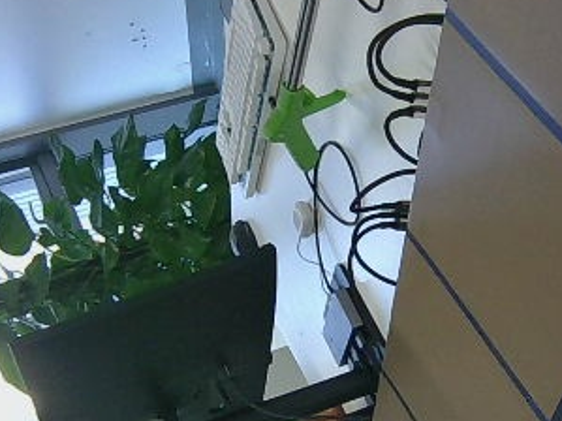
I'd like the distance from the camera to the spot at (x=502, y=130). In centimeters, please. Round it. 63 centimeters.
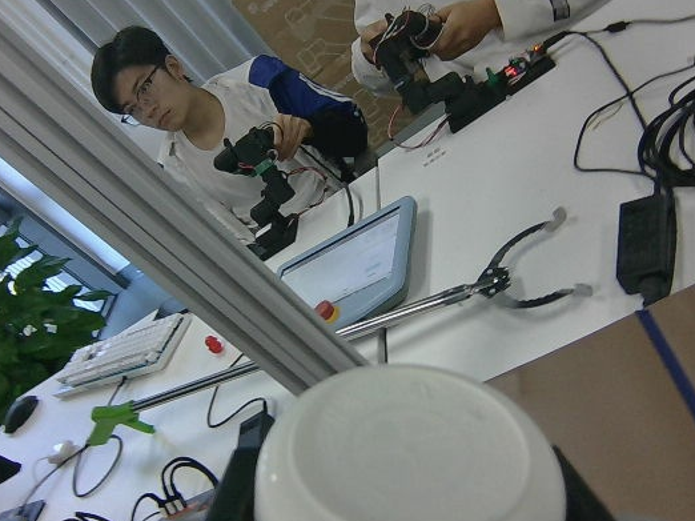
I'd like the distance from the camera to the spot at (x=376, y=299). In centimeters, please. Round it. 86 centimeters.
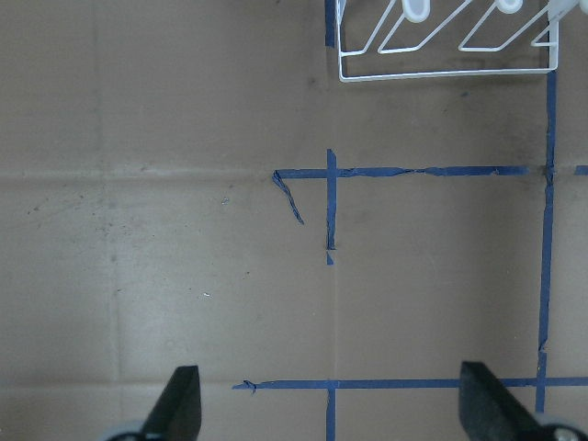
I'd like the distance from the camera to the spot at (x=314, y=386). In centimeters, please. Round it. 49 centimeters.
